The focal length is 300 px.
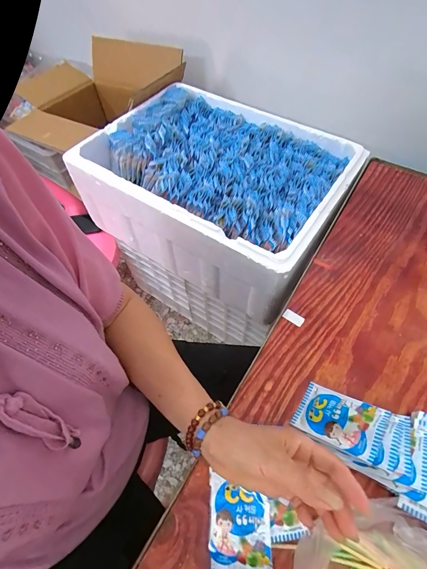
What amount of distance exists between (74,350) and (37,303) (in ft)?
0.162

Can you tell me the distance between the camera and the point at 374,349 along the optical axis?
1.484ft

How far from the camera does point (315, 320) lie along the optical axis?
47.5cm

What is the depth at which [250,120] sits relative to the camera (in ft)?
2.560

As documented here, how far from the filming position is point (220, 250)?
1.813 feet

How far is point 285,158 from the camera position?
68.3 cm

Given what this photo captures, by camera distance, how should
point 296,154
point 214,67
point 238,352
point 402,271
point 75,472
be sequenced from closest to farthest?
point 75,472
point 402,271
point 238,352
point 296,154
point 214,67

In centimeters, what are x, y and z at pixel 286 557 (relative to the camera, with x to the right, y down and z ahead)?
(8.2, 30.5, 33.7)

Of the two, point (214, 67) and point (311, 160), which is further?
point (214, 67)

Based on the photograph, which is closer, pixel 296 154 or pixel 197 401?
pixel 197 401

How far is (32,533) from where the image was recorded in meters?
0.247

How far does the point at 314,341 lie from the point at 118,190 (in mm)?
480

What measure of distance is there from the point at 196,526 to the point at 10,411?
27.3cm

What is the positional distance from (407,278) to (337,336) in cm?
17.5

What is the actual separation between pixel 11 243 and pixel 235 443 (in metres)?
0.256

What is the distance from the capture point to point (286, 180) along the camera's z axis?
653 millimetres

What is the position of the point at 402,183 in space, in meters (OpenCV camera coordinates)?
(0.380, -0.203, 0.604)

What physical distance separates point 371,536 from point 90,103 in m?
1.433

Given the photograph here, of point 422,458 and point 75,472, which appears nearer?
point 75,472

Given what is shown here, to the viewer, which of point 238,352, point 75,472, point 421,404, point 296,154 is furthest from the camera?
point 296,154

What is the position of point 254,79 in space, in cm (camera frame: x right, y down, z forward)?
(11.9, -59.8, 88.0)

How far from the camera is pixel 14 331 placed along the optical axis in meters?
0.213

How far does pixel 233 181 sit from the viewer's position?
657 millimetres
